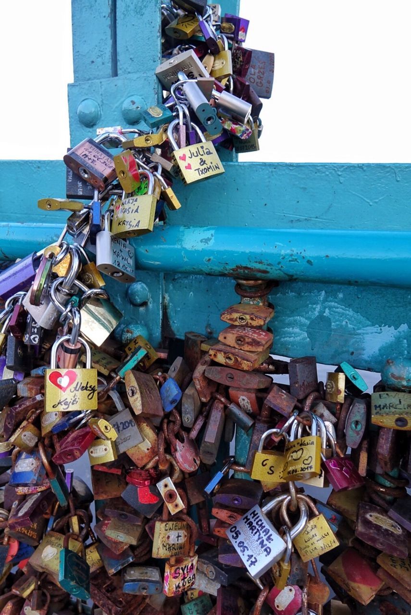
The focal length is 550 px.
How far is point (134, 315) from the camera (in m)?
0.680
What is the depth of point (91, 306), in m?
0.572
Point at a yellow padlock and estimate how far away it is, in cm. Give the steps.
Position in the image: (195, 157)
Opposite edges: (168, 125), (212, 177)
Size in the image = √((212 − 168)² + (177 − 125)²) = 68 px
Physical size ≈ 7.0 cm
Depth = focal length × physical size ÷ size in the image = 550 × 7.0 ÷ 68 = 56.6 cm
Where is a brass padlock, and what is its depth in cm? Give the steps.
Position in the image: (135, 213)
Opposite edges: (120, 237), (153, 177)
Size in the image = √((153 − 120)² + (237 − 177)²) = 68 px
Physical size ≈ 6.8 cm
Depth = focal length × physical size ÷ size in the image = 550 × 6.8 ÷ 68 = 55.0 cm
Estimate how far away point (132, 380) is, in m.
0.566
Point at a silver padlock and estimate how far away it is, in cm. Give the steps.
Position in the image: (263, 536)
Opposite edges: (242, 560), (298, 500)
Size in the image = √((298 − 242)² + (560 − 500)²) = 82 px
Physical size ≈ 7.8 cm
Depth = focal length × physical size ÷ size in the image = 550 × 7.8 ÷ 82 = 52.3 cm
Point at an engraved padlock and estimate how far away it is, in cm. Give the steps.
Position in the image: (70, 384)
Opposite edges: (69, 336), (69, 411)
Size in the image = 411 − 336 = 75 px
Physical size ≈ 6.8 cm
Depth = focal length × physical size ÷ size in the image = 550 × 6.8 ÷ 75 = 49.9 cm
